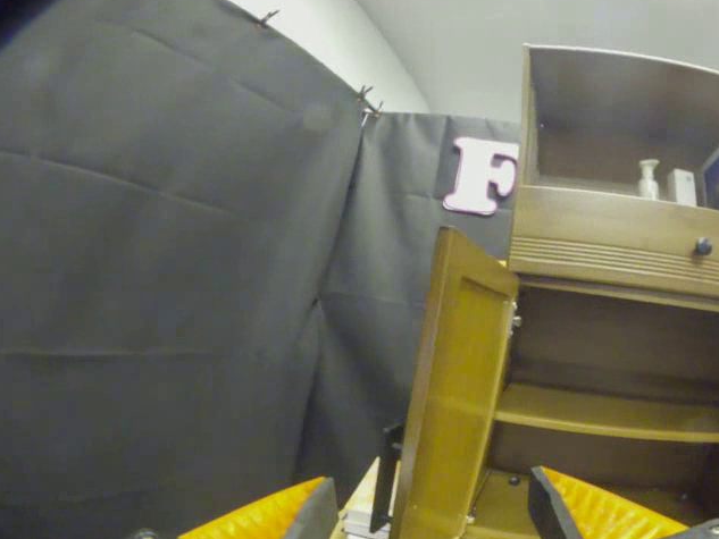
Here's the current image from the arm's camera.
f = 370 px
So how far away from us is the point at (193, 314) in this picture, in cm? 80.6 cm
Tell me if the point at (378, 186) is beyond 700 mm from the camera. yes
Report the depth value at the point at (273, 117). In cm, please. 98.5 cm
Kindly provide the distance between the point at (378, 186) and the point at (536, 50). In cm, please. 70.0 cm
